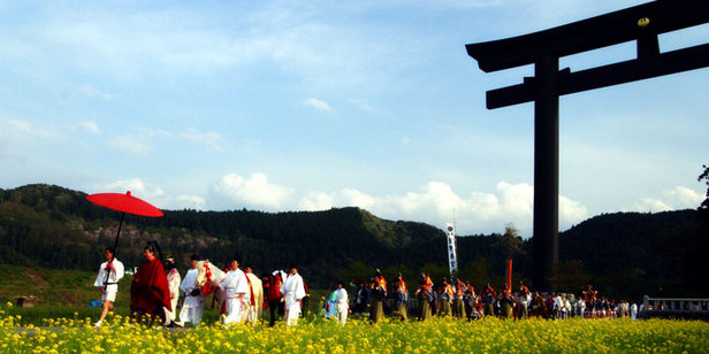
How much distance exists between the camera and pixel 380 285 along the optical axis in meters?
22.5

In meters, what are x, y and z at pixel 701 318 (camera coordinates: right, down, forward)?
(13.98, 5.73, 28.56)

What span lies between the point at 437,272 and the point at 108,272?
48328 millimetres

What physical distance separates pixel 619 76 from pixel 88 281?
42.3m

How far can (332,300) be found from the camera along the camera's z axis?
21.2m

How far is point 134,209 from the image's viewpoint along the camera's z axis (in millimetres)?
13484

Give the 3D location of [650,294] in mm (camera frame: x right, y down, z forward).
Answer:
(25358, 10094, 60656)

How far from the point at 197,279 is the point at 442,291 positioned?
35.5 ft

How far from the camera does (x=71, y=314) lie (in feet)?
69.5

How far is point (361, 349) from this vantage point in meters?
10.3

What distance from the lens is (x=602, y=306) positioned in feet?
114

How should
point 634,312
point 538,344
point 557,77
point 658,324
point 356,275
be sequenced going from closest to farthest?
point 538,344
point 658,324
point 557,77
point 634,312
point 356,275

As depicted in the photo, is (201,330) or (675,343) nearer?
(201,330)

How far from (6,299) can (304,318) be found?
25225mm

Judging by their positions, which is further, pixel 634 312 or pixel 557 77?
pixel 634 312

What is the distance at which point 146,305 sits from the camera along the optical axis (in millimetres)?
13945

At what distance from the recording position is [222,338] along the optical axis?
9.84m

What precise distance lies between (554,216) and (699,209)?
25116 millimetres

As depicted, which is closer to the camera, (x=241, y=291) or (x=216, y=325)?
(x=216, y=325)

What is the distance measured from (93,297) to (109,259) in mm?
31778

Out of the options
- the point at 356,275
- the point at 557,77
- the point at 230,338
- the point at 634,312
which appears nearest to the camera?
the point at 230,338

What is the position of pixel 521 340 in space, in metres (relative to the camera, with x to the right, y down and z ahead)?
(3.39, 3.32, 14.35)

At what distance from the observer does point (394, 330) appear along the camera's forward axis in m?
13.9
